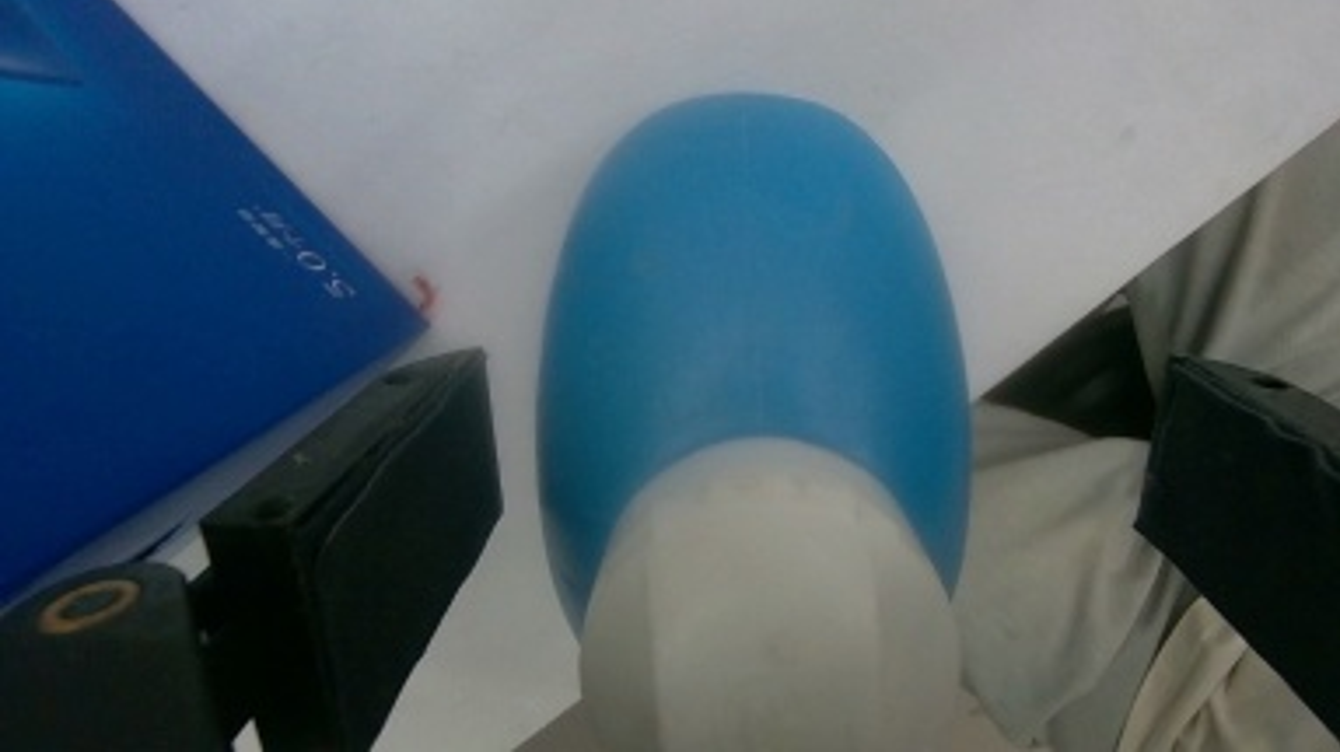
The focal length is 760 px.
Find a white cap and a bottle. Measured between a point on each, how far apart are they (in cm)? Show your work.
White cap: at (771, 596), depth ~ 5.9 cm
Bottle: at (753, 316), depth ~ 7.9 cm
Offset across the image ~ 2.2 cm
Depth offset = 7.9 - 5.9 = 2.0 cm
Straight-line distance = sqrt(offset across the image**2 + depth offset**2) = sqrt(2.2**2 + 2.0**2) = 3.0 cm
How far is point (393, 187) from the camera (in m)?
0.234
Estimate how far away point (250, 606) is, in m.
0.062
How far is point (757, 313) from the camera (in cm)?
7.9
